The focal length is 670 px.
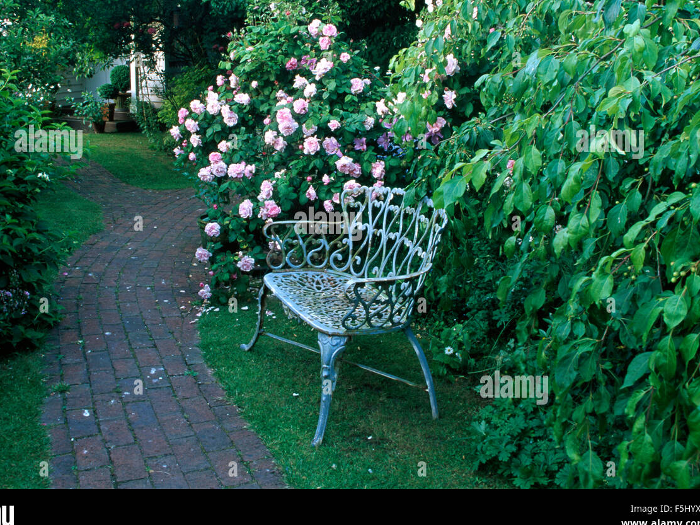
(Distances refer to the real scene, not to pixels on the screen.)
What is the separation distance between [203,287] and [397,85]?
2.55 meters

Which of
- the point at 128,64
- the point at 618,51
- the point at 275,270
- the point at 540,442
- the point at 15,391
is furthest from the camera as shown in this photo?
the point at 128,64

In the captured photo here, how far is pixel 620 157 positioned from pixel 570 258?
76 cm

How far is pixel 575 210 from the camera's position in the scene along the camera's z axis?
2.48m

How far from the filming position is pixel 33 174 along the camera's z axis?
176 inches

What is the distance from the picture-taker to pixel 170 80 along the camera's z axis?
47.4 ft

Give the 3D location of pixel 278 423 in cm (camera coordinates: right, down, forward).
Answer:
(-42, 95, 394)

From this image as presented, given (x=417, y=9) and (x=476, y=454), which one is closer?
(x=476, y=454)

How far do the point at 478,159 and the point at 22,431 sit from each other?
9.47ft

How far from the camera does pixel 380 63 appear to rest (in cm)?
1007

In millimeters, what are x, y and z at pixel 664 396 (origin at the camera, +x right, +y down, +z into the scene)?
(962, 411, 2089)

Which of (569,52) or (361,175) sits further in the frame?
(361,175)

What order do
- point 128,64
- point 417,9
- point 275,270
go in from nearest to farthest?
point 275,270
point 417,9
point 128,64

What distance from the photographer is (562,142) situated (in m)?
2.67

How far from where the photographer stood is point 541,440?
11.7 ft

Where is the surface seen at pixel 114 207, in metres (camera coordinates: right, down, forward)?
(-3.29, -0.77, 9.25)

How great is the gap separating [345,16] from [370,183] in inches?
198

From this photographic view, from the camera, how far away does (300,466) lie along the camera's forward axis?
3526 mm

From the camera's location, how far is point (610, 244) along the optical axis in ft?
8.59

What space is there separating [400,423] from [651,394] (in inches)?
80.4

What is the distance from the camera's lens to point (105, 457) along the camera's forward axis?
11.4 feet

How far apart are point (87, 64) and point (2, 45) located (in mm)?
5694

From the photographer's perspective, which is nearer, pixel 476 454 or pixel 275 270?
pixel 476 454
